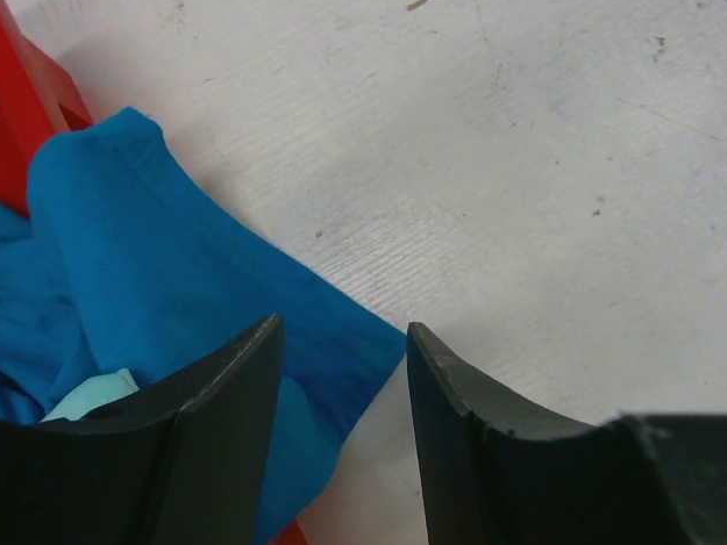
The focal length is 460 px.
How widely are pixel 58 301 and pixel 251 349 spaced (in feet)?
0.487

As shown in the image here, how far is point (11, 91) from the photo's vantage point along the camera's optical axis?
156mm

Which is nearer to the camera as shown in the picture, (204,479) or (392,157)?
(204,479)

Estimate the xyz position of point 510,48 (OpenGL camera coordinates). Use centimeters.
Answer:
(6.9, 10.6, -21.6)

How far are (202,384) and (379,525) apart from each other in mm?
145

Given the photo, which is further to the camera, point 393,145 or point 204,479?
point 393,145

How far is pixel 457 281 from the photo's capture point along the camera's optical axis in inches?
8.11

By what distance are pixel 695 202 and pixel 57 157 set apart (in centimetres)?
24.8

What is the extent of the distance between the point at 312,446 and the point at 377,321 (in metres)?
0.061

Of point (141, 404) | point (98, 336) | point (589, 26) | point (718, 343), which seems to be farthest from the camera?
point (589, 26)

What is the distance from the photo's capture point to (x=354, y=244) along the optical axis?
21.3cm

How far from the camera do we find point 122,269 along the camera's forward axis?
0.485 ft

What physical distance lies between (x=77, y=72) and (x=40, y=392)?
166mm

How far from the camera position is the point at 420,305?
20.7cm

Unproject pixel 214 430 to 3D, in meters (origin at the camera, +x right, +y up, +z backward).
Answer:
(-0.028, -0.029, -0.084)

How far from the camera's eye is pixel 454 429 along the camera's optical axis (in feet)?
0.240

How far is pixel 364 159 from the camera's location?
0.218m

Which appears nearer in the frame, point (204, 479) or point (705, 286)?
point (204, 479)

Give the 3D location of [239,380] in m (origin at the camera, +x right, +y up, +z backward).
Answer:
(-0.027, -0.024, -0.099)

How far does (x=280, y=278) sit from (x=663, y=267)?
16.8 cm

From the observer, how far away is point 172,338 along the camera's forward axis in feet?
0.497

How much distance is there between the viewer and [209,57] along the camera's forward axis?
23.3 centimetres

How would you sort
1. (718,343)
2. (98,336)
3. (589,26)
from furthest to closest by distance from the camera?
(589,26) > (718,343) > (98,336)
